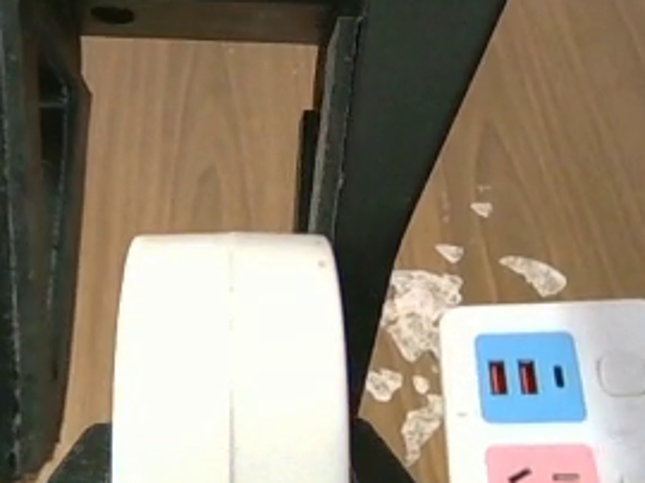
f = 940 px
From where the picture was taken, point (290,123) is about 18.3 inches away.
Point (290,123) lies at a distance from point (244,218) of about 2.5 inches.
From the look of it, point (44,249) is 4.8 inches from the camera.
Given point (505,443) and point (244,218), the farther one from the lens is point (244,218).
From the look of it, point (412,410) is 14.5 inches from the camera.
Looking through the camera, point (467,115) is about 17.9 inches away.
Along the camera's viewing axis, point (567,178) is 16.7 inches out.
